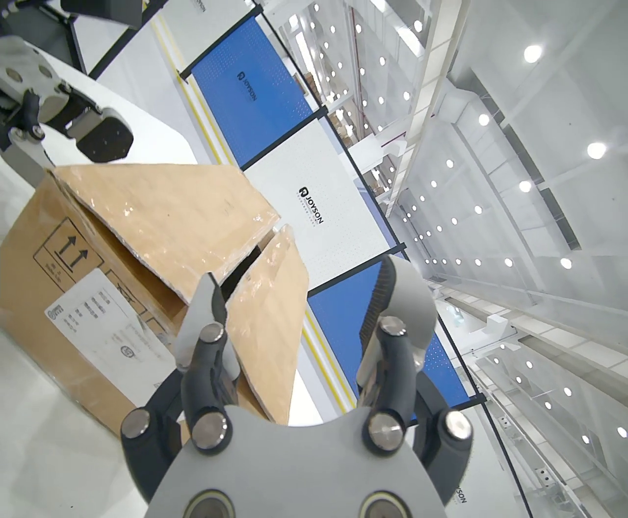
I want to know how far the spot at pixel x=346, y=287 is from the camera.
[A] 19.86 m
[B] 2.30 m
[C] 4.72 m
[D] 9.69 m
B
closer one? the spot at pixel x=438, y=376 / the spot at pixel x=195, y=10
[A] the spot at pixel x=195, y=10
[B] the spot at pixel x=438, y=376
B
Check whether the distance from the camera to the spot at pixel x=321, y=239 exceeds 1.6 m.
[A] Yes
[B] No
A
